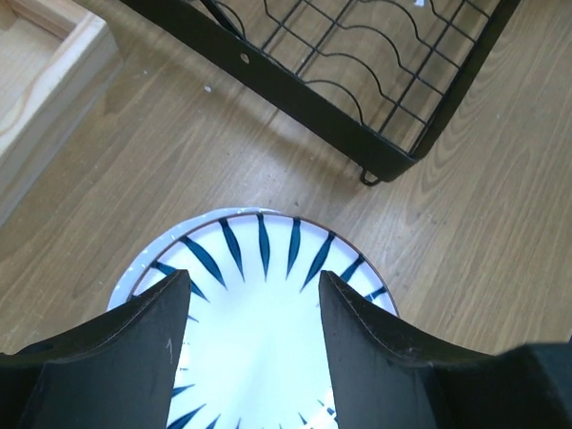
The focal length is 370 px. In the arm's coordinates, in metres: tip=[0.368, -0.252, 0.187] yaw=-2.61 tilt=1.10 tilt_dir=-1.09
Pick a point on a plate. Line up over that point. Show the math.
Plate: pixel (258, 333)
Where the gripper would land: (242, 296)
Error right in the image ≈ 0.012 m
Error up in the image ≈ -0.027 m
Image right, in the arm's axes = (cos(yaw), sin(yaw)) = (cos(-2.61), sin(-2.61)) = (-0.862, -0.507)
Image up, in the arm's axes = (-sin(yaw), cos(yaw)) = (0.507, -0.862)
Move = error right * image right + error up * image up = 0.012 * (-0.862, -0.507) + (-0.027) * (0.507, -0.862) = (-0.024, 0.017) m
Goal = tip + move = (0.368, -0.252) + (-0.024, 0.017) = (0.344, -0.235) m
Distance to move = sqrt((-0.024)^2 + 0.017^2) = 0.029 m
Lined up before moving (within 0.02 m)? 0.029 >= 0.02, so no
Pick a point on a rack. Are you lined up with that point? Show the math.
Rack: pixel (344, 114)
Where the gripper would land: (242, 296)
Error right in the image ≈ 0.070 m
Error up in the image ≈ 0.128 m
Image right, in the arm's axes = (cos(yaw), sin(yaw)) = (cos(-2.61), sin(-2.61)) = (-0.862, -0.507)
Image up, in the arm's axes = (-sin(yaw), cos(yaw)) = (0.507, -0.862)
Move = error right * image right + error up * image up = 0.070 * (-0.862, -0.507) + 0.128 * (0.507, -0.862) = (0.005, -0.146) m
Goal = tip + move = (0.368, -0.252) + (0.005, -0.146) = (0.373, -0.398) m
Distance to move = sqrt(0.005^2 + (-0.146)^2) = 0.146 m
Lined up (within 0.02 m)? 0.146 >= 0.02, so no
